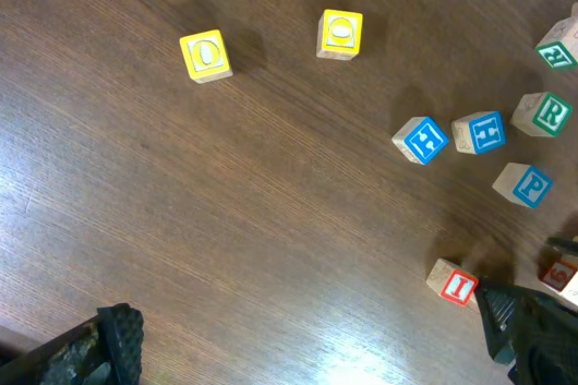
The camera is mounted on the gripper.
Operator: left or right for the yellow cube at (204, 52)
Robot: Left.
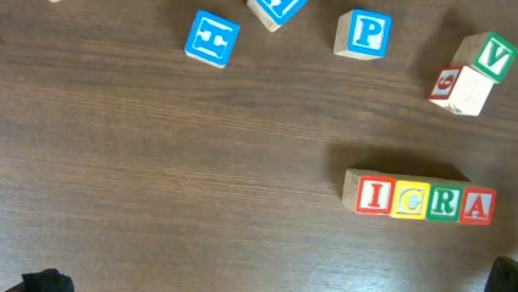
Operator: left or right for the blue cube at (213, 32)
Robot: Left.
